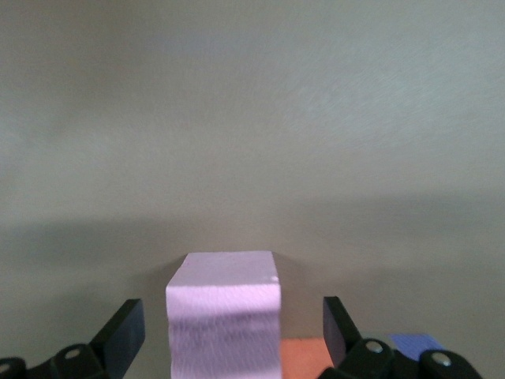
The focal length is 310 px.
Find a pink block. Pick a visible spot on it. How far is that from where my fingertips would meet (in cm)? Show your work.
Where the fingertips would meet: pixel (234, 302), depth: about 16.4 cm
Pink block: pixel (223, 295), depth: about 16.1 cm
Ahead = object depth - fingertip depth = 16.1 - 16.4 = -0.3 cm
Right of the fingertips: about -0.5 cm
Down from the fingertips: about -0.4 cm
Total distance = sqrt(ahead^2 + right^2 + down^2) = sqrt((-0.3)^2 + (-0.5)^2 + (-0.4)^2) = 0.7 cm
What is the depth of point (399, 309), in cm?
23.4
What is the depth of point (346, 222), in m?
0.225
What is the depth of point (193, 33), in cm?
20.8
